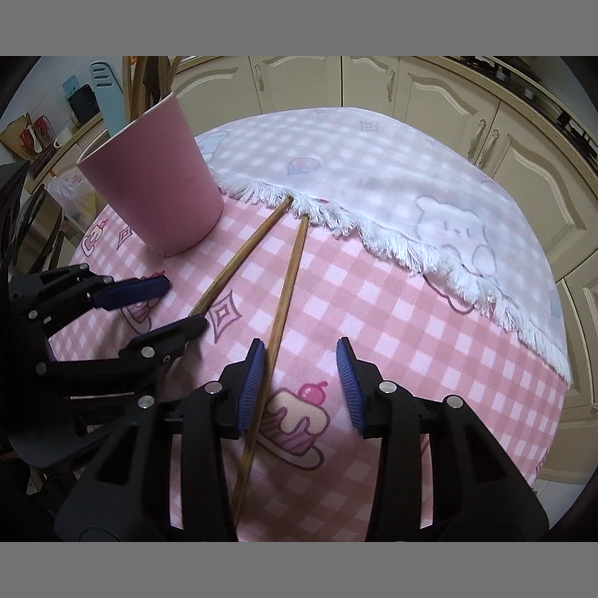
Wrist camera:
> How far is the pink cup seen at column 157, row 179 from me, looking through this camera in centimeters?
11.0 cm
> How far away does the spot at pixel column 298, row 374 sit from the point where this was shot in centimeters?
12.4 cm
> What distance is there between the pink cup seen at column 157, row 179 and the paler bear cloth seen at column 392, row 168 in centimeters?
19.1 cm
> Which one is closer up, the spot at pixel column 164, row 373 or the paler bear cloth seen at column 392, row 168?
The spot at pixel column 164, row 373
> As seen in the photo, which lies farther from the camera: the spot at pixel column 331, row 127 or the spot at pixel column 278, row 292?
The spot at pixel column 331, row 127
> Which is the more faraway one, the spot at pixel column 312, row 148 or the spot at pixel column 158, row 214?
The spot at pixel column 312, row 148
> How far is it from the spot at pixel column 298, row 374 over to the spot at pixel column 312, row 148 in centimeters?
20.4 cm
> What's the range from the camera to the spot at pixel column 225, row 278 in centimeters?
15.1 cm
